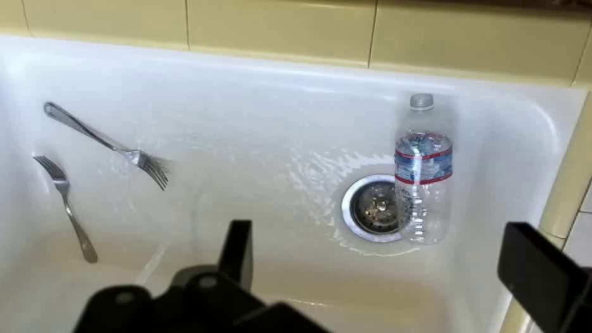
Query: Compute the norm of the vector from pixel (170, 132) to pixel (196, 231).
A) 108 millimeters
B) 252 millimeters
C) 71 millimeters
D) 165 millimeters
Result: D
Query: How far does pixel (196, 231) lie from the point of view of this shot?
A) 2596 millimeters
B) 718 millimeters
C) 1103 millimeters
D) 1692 millimeters
Result: B
Query: From where this photo was taken, how far away is pixel (170, 132)?
A) 650 millimeters
B) 2445 millimeters
C) 4740 millimeters
D) 1261 millimeters
Result: A
Query: In this image, which is closer: pixel (102, 232) or pixel (395, 151)?
A) pixel (102, 232)
B) pixel (395, 151)
Result: B
Query: Need to know if pixel (113, 23) is further from the camera than pixel (132, 310).
A) Yes
B) No
Result: A
